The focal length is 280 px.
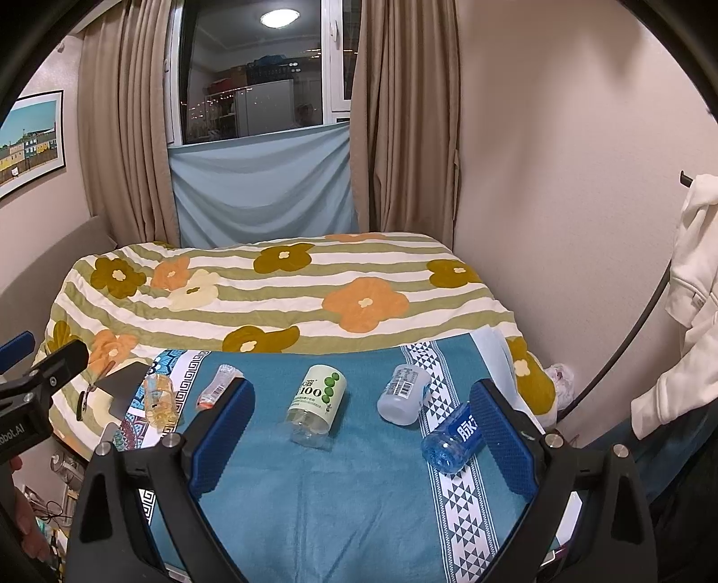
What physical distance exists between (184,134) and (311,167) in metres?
0.83

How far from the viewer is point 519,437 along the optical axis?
7.3 centimetres

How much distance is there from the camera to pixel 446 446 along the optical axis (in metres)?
0.28

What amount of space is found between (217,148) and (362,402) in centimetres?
151.9

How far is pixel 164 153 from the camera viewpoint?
105.1 centimetres

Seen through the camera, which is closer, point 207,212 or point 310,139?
point 310,139

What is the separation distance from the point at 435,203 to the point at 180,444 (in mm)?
1570

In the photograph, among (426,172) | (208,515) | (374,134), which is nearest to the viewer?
(208,515)

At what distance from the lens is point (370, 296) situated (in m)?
0.94

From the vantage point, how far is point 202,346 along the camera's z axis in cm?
76.0

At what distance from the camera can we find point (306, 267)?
108.1cm

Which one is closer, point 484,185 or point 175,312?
point 175,312

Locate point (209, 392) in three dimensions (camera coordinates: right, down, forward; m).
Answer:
(-0.217, 0.125, 0.343)

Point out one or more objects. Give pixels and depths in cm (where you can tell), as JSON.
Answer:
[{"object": "yellow cup", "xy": [158, 399], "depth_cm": 32.6}, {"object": "window", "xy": [255, 77]}, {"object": "grey cup", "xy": [404, 394], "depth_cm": 34.8}, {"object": "flowered blanket", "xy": [286, 291], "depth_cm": 97.3}, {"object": "green-dotted cup", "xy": [316, 403], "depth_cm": 34.0}, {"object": "blue cup", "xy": [451, 442], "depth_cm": 28.4}]

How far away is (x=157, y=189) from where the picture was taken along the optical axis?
1142 millimetres

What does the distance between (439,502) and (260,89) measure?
179.1cm

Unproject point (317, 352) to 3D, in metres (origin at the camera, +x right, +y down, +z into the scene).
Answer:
(-0.116, 0.125, 0.738)

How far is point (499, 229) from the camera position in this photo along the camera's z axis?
103.1 centimetres
